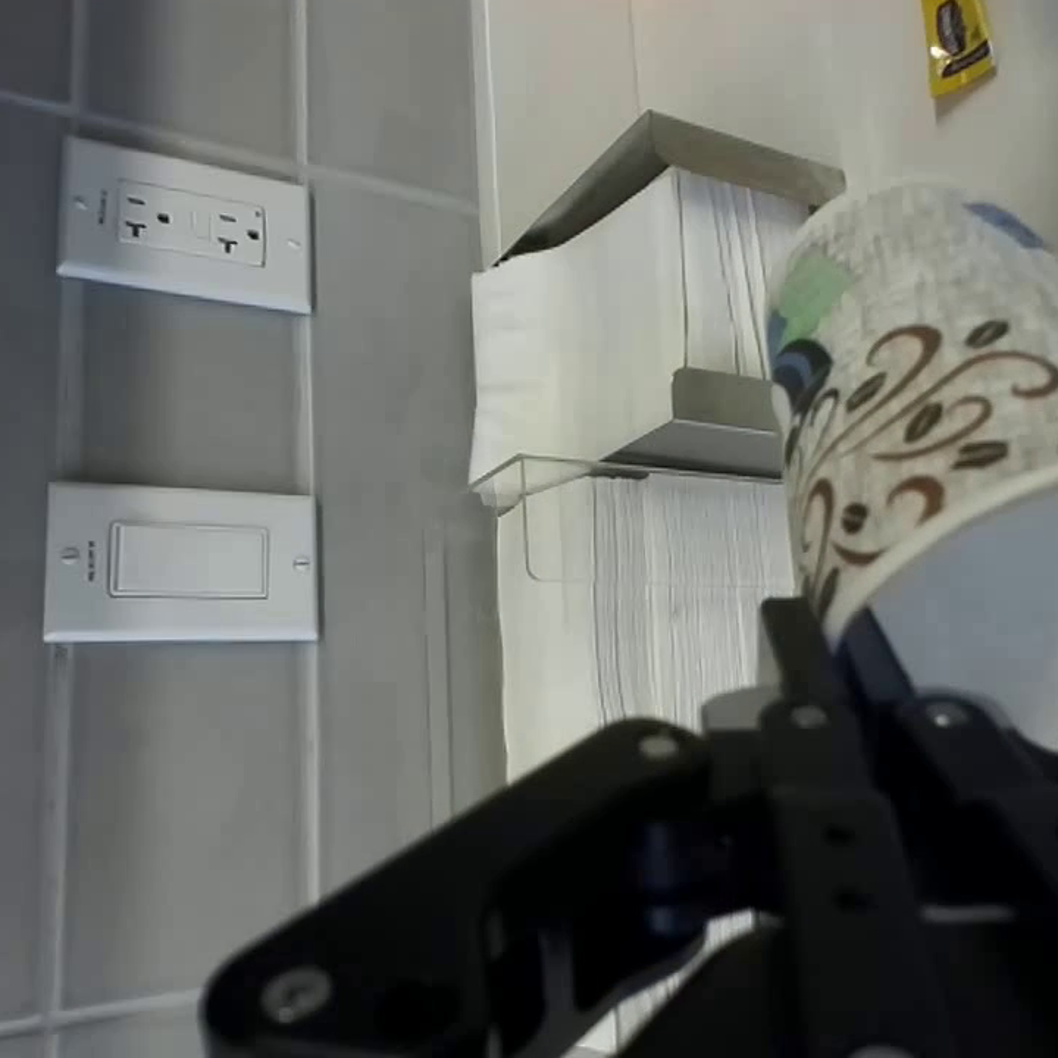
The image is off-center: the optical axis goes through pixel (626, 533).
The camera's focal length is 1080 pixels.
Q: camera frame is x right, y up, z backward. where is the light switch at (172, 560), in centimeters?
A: (-20.9, -1.1, -49.4)
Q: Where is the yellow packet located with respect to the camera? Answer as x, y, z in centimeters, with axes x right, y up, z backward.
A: (14.0, 20.0, -47.0)
